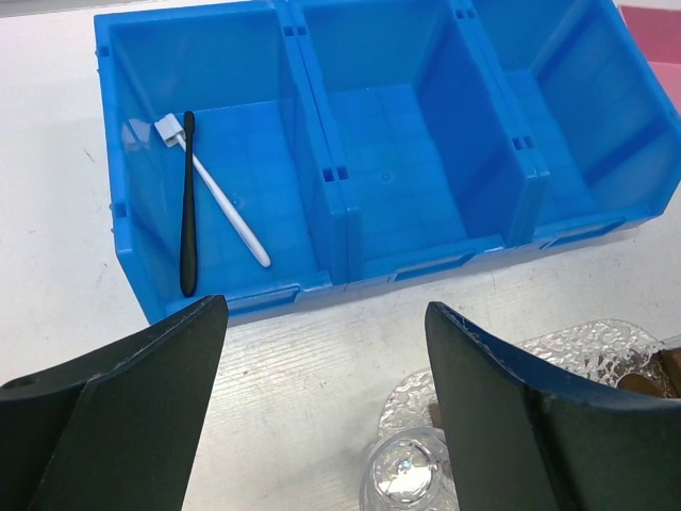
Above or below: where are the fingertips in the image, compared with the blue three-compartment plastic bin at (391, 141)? below
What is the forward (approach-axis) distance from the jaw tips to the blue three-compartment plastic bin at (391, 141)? 295mm
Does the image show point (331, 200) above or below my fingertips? above
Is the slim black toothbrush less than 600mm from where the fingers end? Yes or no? yes
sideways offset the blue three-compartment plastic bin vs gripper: right by 56mm
